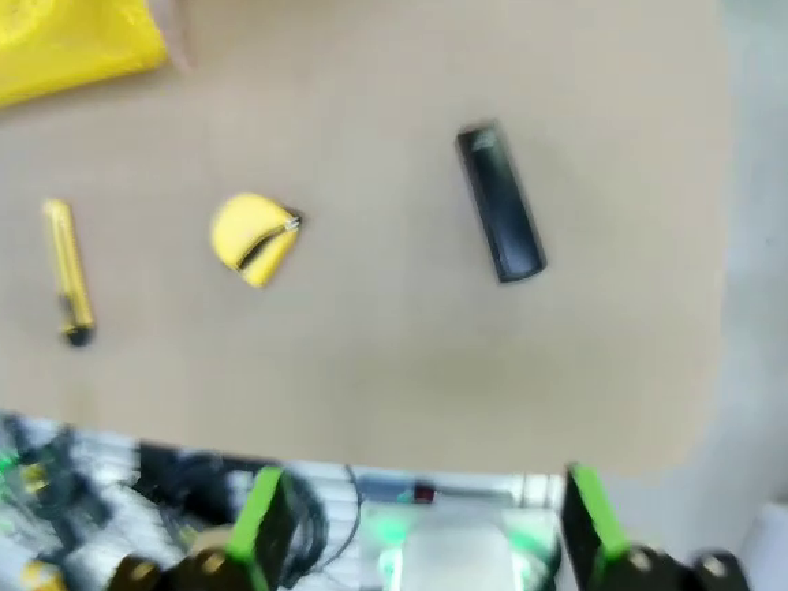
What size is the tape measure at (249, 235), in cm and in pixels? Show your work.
Physical size ≈ 6.3 cm
Endpoints: (229, 268), (274, 199)
Apparent size = √((274 − 229)² + (268 − 199)²) = 82 px
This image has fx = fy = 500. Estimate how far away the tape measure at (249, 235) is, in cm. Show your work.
Distance = focal length × physical size ÷ apparent size = 500 × 6.3 ÷ 82 = 38.4 cm
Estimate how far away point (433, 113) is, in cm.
35.7
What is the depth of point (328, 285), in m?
0.383
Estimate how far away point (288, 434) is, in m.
0.408
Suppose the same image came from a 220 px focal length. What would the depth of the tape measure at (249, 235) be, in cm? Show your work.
Distance = focal length × physical size ÷ apparent size = 220 × 6.3 ÷ 82 = 16.9 cm
